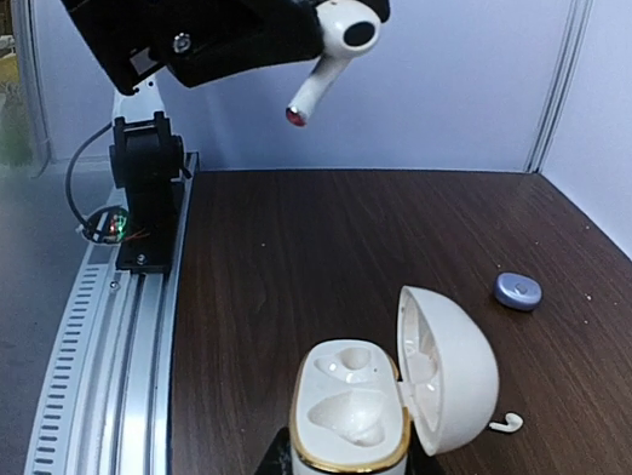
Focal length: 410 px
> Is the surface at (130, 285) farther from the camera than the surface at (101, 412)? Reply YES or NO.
YES
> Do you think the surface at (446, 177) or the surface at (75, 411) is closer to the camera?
surface at (75, 411)
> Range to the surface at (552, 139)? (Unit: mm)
777
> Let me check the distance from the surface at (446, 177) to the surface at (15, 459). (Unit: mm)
745
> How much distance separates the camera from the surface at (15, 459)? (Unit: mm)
249
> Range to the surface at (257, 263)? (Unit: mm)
489
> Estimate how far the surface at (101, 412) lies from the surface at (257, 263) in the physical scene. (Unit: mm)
251
